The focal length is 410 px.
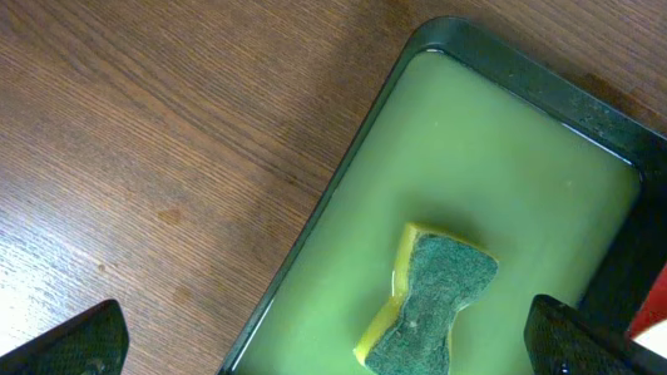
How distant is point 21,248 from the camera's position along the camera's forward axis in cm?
25.5

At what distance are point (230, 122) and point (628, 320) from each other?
10.20 inches

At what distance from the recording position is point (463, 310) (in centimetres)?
26.2

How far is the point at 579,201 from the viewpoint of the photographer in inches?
10.39

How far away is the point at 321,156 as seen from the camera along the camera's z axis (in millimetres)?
261

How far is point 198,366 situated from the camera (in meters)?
0.260

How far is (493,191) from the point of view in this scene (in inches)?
10.32

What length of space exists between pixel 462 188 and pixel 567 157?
0.237 feet

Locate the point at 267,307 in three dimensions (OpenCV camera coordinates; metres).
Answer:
(-0.041, 0.075, 0.257)

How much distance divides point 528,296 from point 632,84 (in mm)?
157

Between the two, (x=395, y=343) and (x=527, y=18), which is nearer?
(x=395, y=343)

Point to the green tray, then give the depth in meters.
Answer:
(492, 138), 0.262 meters

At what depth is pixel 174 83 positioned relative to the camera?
258mm

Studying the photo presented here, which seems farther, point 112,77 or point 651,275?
point 112,77

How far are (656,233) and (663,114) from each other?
0.086m

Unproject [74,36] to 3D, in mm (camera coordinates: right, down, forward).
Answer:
(-167, -97, 256)

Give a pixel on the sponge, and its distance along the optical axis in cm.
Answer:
(429, 315), 24.0 cm

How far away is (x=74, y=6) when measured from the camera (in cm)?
25.6
